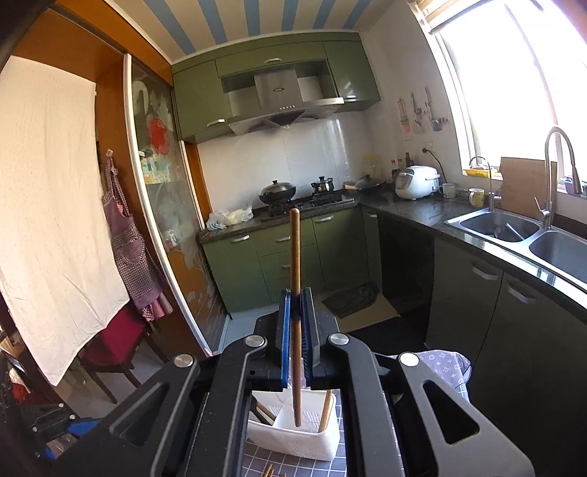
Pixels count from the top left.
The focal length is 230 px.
How far away from the viewer does the holder at (294,437) sit?
[a] 0.40 metres [b] 0.19 metres
b

What's the depth of point (326,52) in this frame?
[a] 2.77 metres [b] 1.44 metres
b

Checking: how far is point (220,327) from my camera right now?
[a] 13.05 metres [b] 6.59 metres [c] 3.32 metres [d] 1.68 metres
d

Work out how far point (182,268) is from the camera's viewpoint.
[a] 0.41 metres [b] 0.73 metres [c] 2.37 metres [d] 1.32 metres
d

Depth of point (288,265) from the viewer?
[a] 0.44 metres [b] 0.70 metres [c] 1.80 metres [d] 1.13 metres
c

depth from camera for point (322,77)
[a] 2.58 metres [b] 0.73 metres [c] 1.69 metres [d] 1.11 metres
c

How far away does point (197,129) sit from the point where this was shot?
[a] 2.82 metres [b] 1.57 metres [c] 0.87 metres
b

What's the spatial distance between the holder at (294,437) and point (197,129)?
[a] 3.94 metres [b] 7.96 metres [c] 1.95 metres
c

